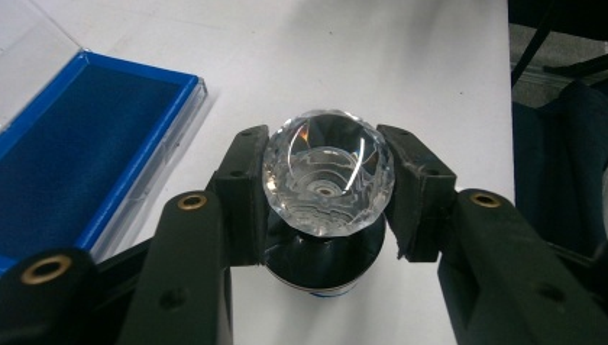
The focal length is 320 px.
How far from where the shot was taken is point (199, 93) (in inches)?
7.68

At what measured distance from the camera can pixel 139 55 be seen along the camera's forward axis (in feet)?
0.739

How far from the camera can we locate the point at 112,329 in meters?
0.060

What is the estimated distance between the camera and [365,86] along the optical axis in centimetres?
21.0

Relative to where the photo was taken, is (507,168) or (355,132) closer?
(355,132)

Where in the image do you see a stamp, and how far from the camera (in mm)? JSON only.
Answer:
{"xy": [327, 189], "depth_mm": 90}

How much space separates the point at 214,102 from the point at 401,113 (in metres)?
0.120

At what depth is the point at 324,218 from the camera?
0.086 metres

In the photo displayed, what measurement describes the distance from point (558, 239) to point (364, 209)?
0.692 feet

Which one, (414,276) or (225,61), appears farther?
(225,61)

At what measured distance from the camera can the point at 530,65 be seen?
3.682 feet

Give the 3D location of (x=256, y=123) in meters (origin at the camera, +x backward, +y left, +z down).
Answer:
(-0.194, 0.029, -0.030)

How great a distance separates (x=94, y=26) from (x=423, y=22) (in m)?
0.255

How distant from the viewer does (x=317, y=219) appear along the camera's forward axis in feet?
0.280

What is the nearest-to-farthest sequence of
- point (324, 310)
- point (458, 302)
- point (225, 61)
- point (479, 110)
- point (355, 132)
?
point (458, 302)
point (355, 132)
point (324, 310)
point (479, 110)
point (225, 61)

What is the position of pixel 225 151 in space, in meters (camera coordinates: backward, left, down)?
(-0.184, 0.046, -0.012)

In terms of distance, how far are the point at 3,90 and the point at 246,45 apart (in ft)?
0.534

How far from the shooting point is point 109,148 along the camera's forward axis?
0.167m
